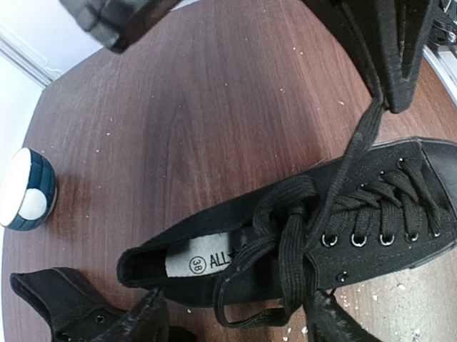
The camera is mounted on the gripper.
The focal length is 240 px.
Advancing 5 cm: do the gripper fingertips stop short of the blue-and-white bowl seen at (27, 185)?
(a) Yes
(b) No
a
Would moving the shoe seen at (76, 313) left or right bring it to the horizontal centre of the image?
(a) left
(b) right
b
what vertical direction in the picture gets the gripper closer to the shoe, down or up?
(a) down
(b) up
a
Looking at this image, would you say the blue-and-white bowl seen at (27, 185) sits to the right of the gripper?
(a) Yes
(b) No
b
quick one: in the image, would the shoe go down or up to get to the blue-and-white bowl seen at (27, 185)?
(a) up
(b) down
a
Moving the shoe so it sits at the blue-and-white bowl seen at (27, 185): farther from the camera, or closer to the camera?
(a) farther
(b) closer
a
